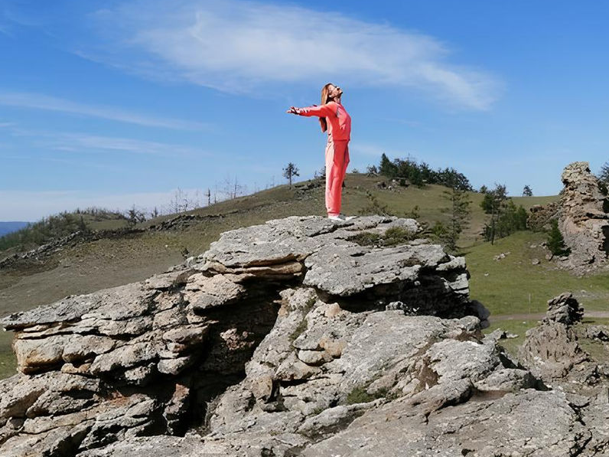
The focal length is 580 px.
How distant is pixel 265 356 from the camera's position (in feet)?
48.7

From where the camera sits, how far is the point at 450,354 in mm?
10961

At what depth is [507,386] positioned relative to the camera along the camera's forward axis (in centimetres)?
978

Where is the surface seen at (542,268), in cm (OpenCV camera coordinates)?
(2213, 374, 5435)

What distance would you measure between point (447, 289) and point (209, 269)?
23.0 feet

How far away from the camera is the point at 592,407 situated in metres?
9.37

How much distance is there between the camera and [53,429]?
563 inches

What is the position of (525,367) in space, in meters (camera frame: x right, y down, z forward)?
(5.12, 3.23, 13.53)

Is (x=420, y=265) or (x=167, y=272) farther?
(x=167, y=272)

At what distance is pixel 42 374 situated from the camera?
1582 centimetres

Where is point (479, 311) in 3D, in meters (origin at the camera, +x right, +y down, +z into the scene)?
(5.26, 2.50, 17.55)

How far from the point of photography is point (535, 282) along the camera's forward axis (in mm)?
50754

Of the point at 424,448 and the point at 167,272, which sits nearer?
the point at 424,448

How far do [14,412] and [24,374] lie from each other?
1.33 metres

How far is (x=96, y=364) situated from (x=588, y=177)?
51015mm

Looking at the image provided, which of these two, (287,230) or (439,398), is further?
(287,230)

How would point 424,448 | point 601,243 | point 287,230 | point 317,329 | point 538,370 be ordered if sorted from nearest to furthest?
point 424,448, point 317,329, point 287,230, point 538,370, point 601,243

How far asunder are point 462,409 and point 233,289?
866 cm

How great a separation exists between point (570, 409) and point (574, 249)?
49.3 metres

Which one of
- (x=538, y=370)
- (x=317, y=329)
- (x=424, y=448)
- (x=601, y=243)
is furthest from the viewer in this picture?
(x=601, y=243)

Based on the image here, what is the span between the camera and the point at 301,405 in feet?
39.0

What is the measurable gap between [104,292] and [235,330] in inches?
180

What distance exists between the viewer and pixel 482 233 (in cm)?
7752
